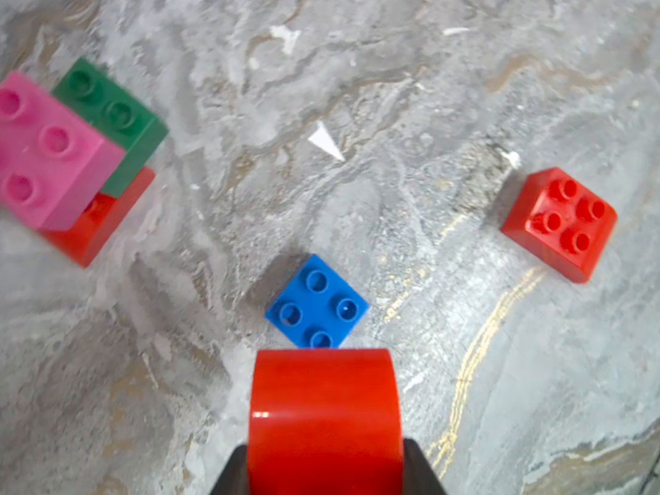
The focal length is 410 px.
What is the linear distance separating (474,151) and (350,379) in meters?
0.15

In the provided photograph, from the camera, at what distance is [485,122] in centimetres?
19.8

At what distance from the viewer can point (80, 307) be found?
0.17m

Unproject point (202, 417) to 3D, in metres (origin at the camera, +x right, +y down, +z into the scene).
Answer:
(-0.054, 0.067, 0.176)

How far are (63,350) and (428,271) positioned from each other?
0.16m

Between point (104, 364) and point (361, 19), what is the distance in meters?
0.18

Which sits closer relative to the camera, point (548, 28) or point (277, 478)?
point (277, 478)

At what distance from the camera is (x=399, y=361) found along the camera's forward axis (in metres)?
0.19

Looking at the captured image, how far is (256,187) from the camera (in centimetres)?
18.0

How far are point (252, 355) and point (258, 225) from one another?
0.05m

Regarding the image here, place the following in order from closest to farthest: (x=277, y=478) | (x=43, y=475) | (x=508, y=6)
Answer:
(x=277, y=478), (x=43, y=475), (x=508, y=6)

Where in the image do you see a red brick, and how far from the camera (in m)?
(323,423), 0.081 m

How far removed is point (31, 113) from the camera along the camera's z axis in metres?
0.11

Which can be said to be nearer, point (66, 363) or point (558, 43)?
point (66, 363)

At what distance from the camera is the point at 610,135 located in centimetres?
20.9

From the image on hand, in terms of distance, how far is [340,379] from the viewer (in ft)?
0.28

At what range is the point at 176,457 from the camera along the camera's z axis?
0.570 feet

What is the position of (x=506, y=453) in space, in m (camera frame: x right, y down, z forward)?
(0.083, 0.091, 0.197)
